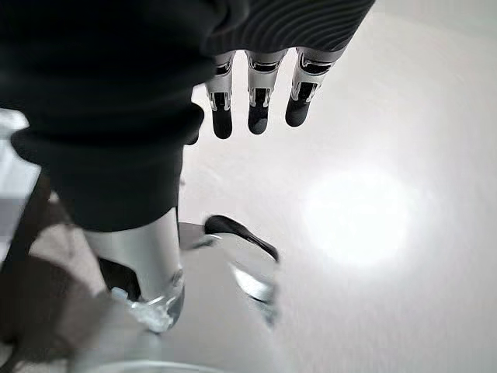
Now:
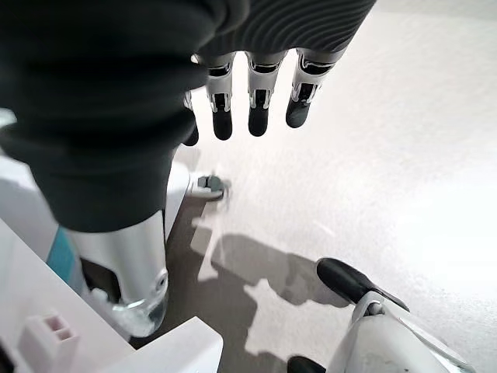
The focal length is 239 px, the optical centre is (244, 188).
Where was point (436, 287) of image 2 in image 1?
[303, 228]
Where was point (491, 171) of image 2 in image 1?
[343, 128]
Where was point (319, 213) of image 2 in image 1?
[208, 171]
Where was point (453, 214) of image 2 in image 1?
[316, 165]
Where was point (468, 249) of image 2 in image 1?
[327, 194]
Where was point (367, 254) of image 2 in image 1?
[250, 205]
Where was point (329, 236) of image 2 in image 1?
[218, 192]
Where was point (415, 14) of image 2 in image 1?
out of view
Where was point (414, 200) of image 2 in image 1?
[287, 155]
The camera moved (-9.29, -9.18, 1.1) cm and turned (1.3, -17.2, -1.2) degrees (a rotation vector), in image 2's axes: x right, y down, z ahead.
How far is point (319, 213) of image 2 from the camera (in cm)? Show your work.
In image 1: (208, 171)
Lens distortion: small
Without the rotation = (208, 171) rotated by (-1.3, 17.2, 1.2) degrees = (281, 176)
Disparity in x = 281 - 319 = -38 px
Pixels from centre = 281 - 244 = 37 px
Depth = (focal length * move right - pixels from centre * move ahead) / disparity = (239 * (-9.29) - 37 * 1.1) / (-38) = (-2220.31 - 40.7) / (-38) = -2261.01 / (-38) = 59.5 cm
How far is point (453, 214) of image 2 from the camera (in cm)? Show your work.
In image 1: (316, 165)
Lens distortion: small
Without the rotation = (316, 165) rotated by (-1.3, 17.2, 1.2) degrees = (405, 170)
Disparity in x = 405 - 453 = -48 px
Pixels from centre = 405 - 244 = 161 px
Depth = (focal length * move right - pixels from centre * move ahead) / disparity = (239 * (-9.29) - 161 * 1.1) / (-48) = (-2220.31 - 177.1) / (-48) = -2397.41 / (-48) = 49.9 cm
